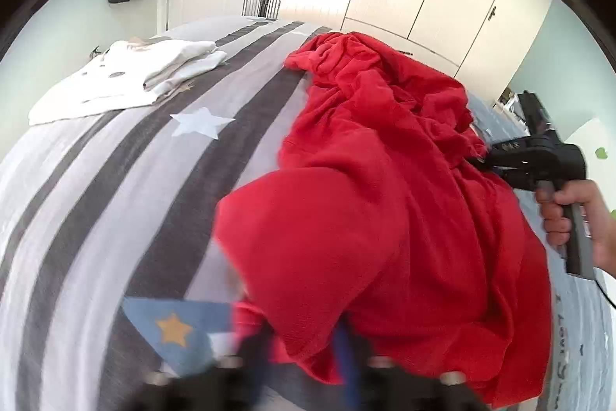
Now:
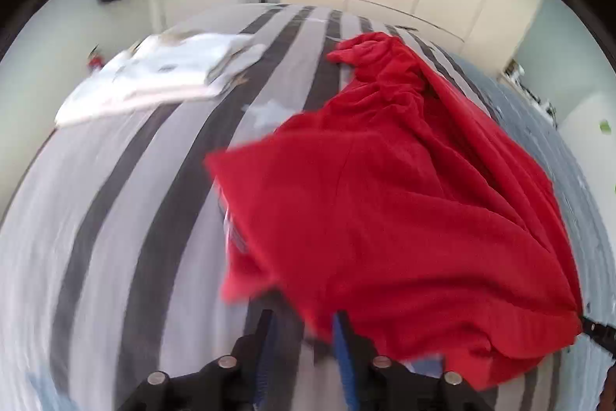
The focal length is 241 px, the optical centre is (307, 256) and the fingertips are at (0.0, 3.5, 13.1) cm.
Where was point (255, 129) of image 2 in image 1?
[172, 138]
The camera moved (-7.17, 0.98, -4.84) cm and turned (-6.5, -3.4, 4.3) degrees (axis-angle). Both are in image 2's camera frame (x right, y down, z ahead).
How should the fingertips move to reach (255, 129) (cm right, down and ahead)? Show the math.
Same point in image 1: (172, 138)
Lens distortion: too large to triangulate
Depth by eye ≈ 22.4 cm
Right of the camera ≈ -5.5 cm
Down from the camera ≈ -13.4 cm
Offset = (right, down, depth) − fingertips = (-5.5, -13.4, 22.4) − (0.0, 3.5, 13.1) = (-5.5, -16.9, 9.3) cm
If I closed now, would that point be between the fingertips? no
